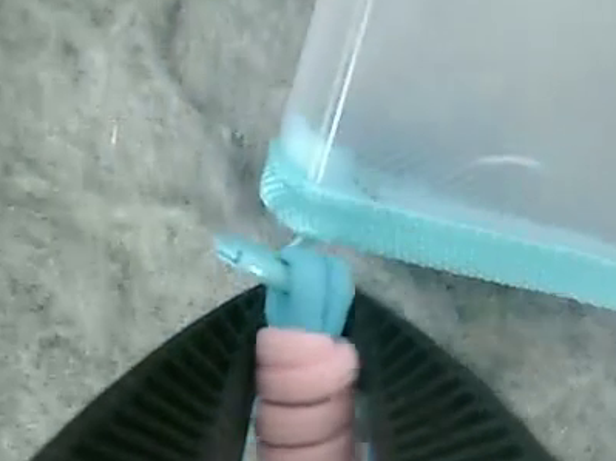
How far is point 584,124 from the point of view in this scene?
143 millimetres

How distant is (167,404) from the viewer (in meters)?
0.099

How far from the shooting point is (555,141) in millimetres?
145

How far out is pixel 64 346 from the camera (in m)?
0.168

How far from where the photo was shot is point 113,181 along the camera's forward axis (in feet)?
0.497

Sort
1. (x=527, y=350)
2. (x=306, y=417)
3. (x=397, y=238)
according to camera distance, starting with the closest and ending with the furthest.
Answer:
(x=306, y=417), (x=397, y=238), (x=527, y=350)

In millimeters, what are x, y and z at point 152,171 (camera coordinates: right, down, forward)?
(-33, -13, 150)

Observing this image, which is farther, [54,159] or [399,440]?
[54,159]

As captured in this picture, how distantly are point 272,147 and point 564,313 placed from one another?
78mm

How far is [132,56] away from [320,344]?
6.9 centimetres

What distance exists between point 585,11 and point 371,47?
0.141 feet

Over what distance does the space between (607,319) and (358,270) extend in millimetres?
60

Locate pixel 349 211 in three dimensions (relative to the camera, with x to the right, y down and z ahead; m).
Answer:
(0.008, -0.004, 0.136)

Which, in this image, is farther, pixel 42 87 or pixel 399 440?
pixel 42 87

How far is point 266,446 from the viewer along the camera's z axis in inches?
4.85

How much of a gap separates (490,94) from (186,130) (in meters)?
0.064

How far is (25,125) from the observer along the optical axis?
148 millimetres

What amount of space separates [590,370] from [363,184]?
7.3 cm

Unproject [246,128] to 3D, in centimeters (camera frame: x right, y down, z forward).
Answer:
(-1.3, -2.1, 14.6)

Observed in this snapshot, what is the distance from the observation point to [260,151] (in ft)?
0.483

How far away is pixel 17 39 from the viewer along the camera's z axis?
0.462 ft

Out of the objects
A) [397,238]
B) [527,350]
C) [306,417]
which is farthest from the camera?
[527,350]
